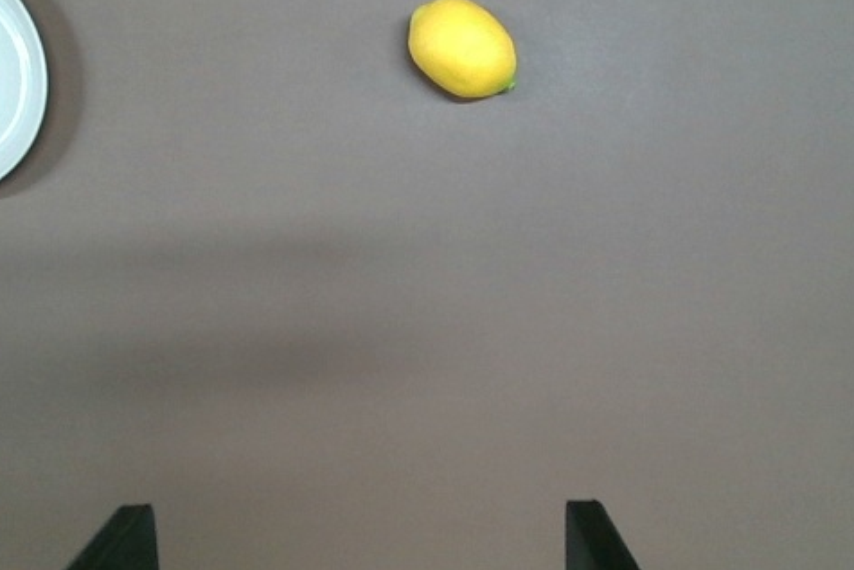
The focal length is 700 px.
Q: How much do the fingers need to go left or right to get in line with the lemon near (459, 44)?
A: 51 millimeters to the right, approximately.
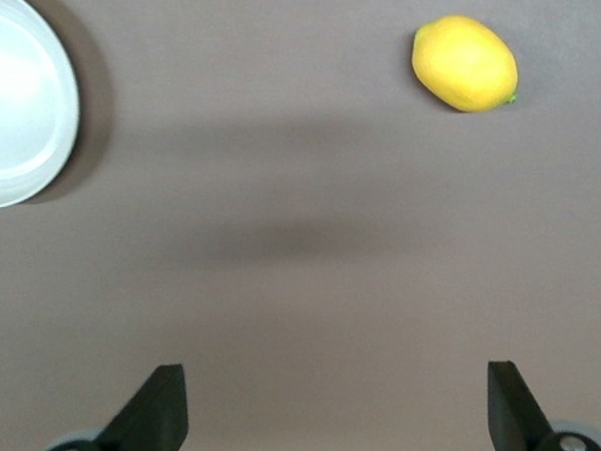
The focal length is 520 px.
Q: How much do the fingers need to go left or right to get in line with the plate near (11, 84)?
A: 296 millimeters to the left, approximately.
